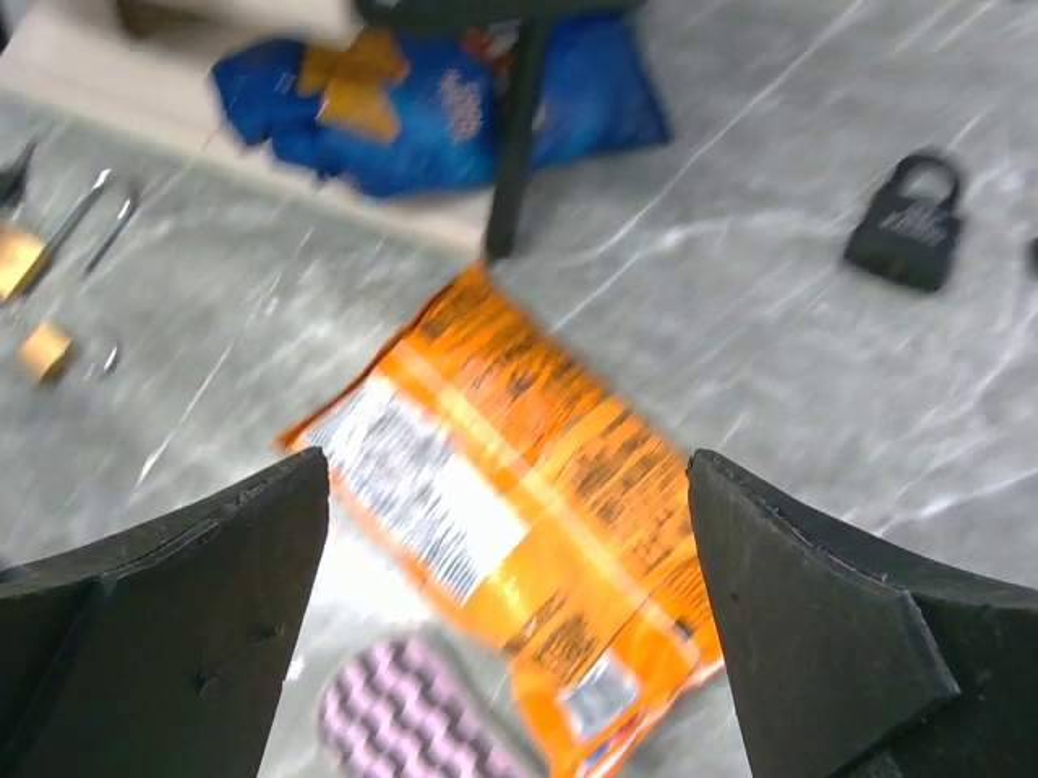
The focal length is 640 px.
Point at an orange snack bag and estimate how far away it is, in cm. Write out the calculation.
Pixel: (513, 485)
Opposite edges: (393, 341), (680, 691)
Span in pixels = √((680 - 393)² + (691 - 341)²) = 453 px
True span ≈ 25.7 cm
Distance = focal length × true span / span in pixels = 640 × 25.7 / 453 = 36.3 cm
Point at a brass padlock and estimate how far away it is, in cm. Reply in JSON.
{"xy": [26, 252], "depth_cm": 49.0}
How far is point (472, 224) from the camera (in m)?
0.412
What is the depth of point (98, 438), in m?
0.456
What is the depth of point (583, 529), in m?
0.351
